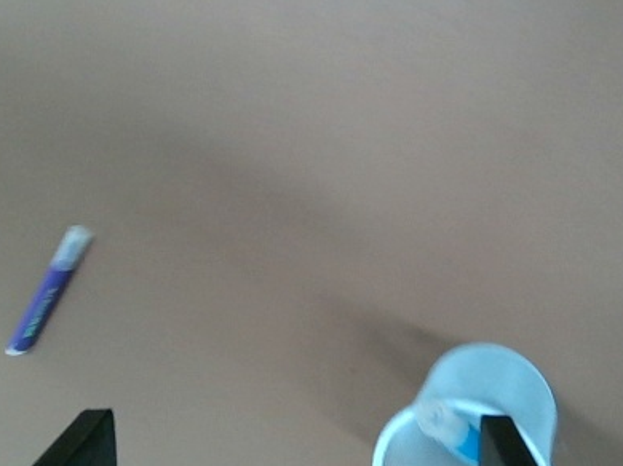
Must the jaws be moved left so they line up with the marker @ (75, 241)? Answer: yes
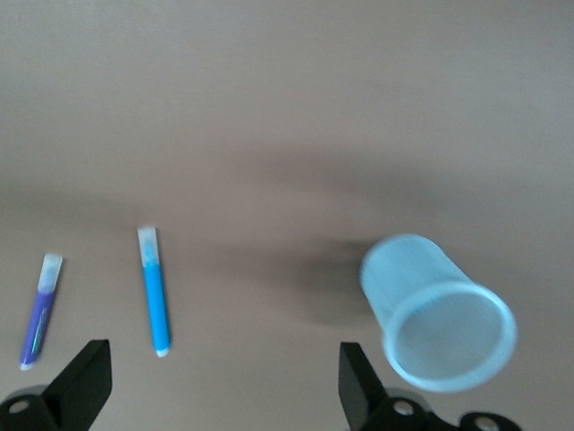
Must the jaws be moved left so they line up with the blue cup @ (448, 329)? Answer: no
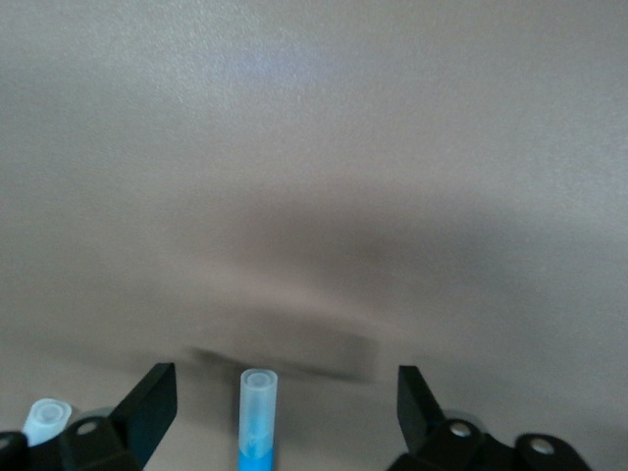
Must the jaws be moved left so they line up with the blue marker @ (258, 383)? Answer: yes
